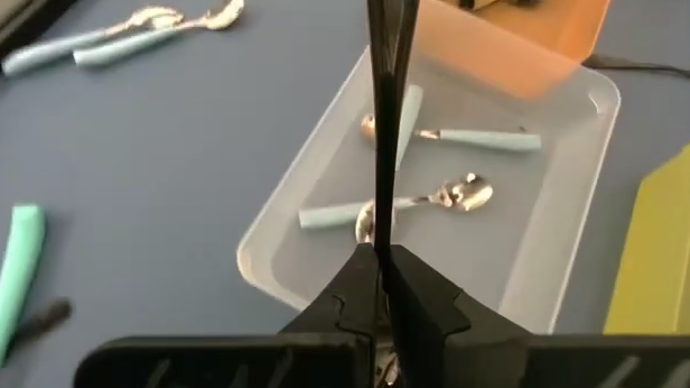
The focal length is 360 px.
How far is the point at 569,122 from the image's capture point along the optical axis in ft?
1.021

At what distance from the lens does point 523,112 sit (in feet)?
1.089

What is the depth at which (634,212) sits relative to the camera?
30.2 cm

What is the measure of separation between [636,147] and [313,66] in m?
0.308

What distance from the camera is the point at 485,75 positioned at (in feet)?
1.050

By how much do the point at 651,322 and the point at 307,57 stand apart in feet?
1.092

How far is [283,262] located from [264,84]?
0.163 m

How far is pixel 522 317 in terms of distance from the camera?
0.840 ft

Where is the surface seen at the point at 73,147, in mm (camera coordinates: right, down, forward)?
(-226, -39, 302)

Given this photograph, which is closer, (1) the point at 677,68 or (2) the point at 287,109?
(2) the point at 287,109

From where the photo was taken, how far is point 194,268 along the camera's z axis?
0.274m

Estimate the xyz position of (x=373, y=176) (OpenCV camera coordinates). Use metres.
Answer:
(0.024, -0.015, 0.305)

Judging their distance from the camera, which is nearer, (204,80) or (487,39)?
(487,39)

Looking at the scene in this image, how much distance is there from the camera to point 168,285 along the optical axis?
0.882 ft

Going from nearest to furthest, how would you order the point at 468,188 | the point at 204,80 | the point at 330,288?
the point at 330,288
the point at 468,188
the point at 204,80

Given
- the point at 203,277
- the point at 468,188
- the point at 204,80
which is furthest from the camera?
the point at 204,80

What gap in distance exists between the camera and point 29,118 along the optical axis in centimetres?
30.8

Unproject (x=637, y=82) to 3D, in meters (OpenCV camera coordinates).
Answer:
(0.289, -0.110, 0.352)

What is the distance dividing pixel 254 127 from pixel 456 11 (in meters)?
0.190

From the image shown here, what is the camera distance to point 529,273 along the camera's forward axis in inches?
11.13

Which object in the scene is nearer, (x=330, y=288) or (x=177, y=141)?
(x=330, y=288)

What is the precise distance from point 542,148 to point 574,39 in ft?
0.404

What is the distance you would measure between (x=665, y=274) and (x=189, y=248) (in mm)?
334
